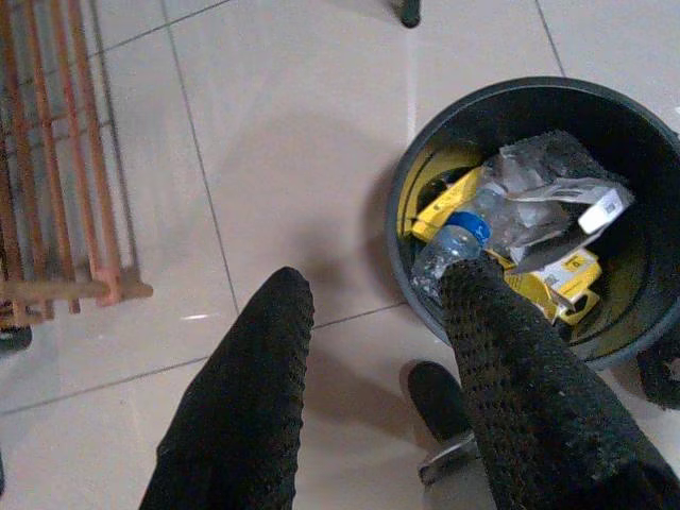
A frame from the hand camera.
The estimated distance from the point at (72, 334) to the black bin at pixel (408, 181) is sixty centimetres.
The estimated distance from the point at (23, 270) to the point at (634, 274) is eighty-three centimetres.
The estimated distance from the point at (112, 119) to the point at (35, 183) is sixteen centimetres.
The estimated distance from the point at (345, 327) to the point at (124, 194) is forty-two centimetres.
